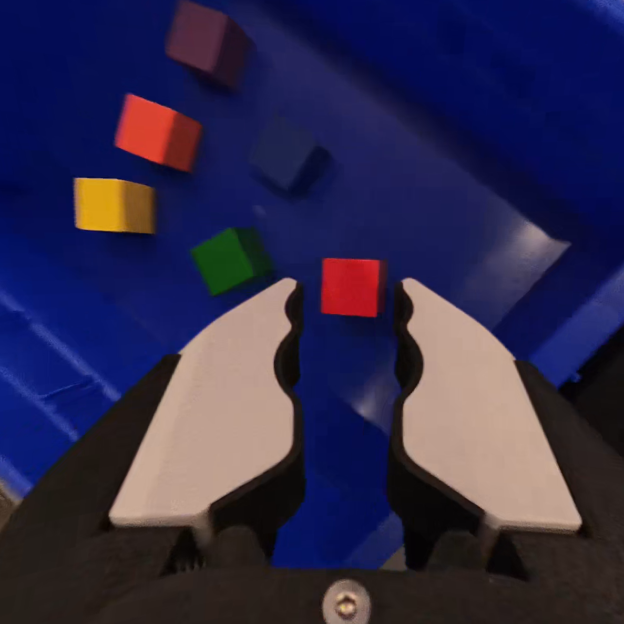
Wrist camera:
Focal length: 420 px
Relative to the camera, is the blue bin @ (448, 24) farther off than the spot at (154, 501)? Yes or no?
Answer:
yes
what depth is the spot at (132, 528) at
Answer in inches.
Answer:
2.5 in
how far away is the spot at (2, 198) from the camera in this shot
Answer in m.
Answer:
0.266 m
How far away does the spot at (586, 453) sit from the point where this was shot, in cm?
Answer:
6.9 cm
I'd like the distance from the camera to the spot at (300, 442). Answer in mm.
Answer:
75 mm
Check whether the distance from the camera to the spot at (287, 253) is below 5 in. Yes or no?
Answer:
no
